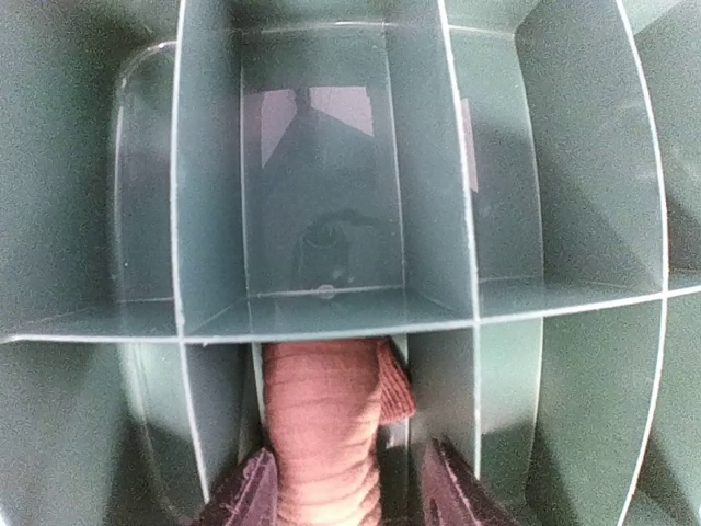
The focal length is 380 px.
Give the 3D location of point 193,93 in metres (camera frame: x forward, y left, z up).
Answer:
(0.076, 0.034, 0.040)

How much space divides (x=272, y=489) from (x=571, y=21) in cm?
17.3

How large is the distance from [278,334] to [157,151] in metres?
0.105

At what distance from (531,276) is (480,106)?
0.072 m

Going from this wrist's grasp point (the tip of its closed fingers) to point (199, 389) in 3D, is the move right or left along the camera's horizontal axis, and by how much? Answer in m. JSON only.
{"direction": "left", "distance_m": 0.033}

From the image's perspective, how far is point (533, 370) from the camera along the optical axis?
0.142 m

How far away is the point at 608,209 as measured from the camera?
96 mm

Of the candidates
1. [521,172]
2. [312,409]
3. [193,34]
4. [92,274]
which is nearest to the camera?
[193,34]

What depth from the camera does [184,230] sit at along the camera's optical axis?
0.236 ft

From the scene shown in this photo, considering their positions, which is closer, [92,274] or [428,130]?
[428,130]

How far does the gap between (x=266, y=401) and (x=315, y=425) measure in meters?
0.017

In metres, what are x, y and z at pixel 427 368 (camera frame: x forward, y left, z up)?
(0.109, -0.026, -0.031)

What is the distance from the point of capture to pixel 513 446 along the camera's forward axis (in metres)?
0.143

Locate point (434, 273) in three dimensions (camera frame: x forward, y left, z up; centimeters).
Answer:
(10.0, -2.5, -0.2)

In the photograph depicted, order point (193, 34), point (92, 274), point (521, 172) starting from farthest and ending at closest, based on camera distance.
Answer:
point (521, 172), point (92, 274), point (193, 34)

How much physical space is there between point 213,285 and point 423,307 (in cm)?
5.3

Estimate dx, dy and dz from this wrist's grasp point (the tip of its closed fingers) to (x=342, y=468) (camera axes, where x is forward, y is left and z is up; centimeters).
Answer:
(0.2, 0.2, -0.4)

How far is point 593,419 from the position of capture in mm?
103

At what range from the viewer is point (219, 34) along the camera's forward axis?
0.316 feet

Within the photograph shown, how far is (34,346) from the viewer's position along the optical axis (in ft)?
0.268

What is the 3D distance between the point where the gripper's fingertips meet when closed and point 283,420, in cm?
2.1

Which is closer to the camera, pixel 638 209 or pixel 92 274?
pixel 638 209

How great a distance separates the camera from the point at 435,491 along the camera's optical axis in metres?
0.076

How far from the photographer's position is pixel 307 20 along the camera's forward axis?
0.433 feet

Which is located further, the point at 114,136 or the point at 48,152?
the point at 114,136

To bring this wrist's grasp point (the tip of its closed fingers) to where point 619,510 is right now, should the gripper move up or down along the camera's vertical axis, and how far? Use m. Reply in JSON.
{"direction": "down", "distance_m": 0.027}

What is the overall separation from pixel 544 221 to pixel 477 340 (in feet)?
0.296
